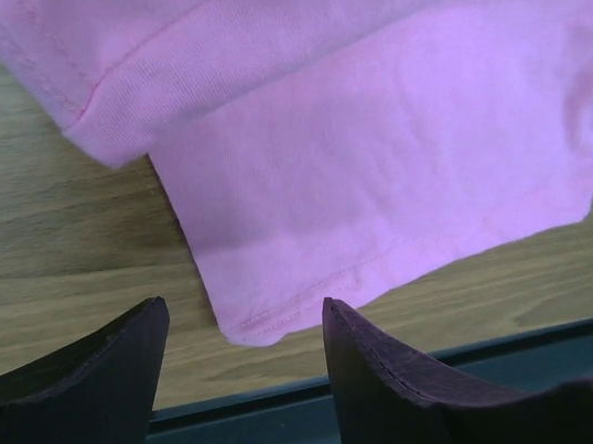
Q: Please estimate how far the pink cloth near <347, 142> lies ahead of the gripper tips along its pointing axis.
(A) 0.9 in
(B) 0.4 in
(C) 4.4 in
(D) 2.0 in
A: D
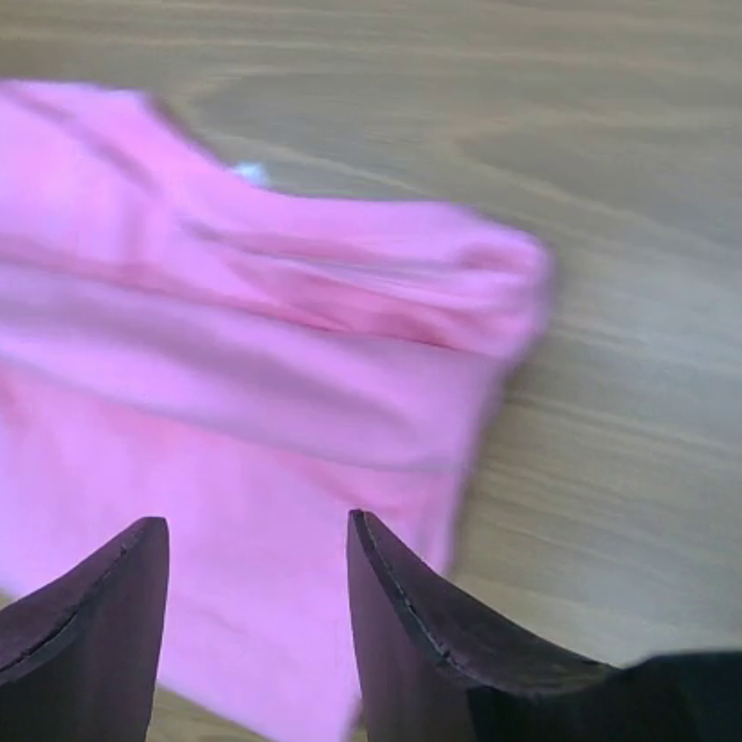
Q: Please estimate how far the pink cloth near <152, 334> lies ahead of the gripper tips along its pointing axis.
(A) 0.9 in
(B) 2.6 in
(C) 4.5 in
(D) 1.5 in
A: C
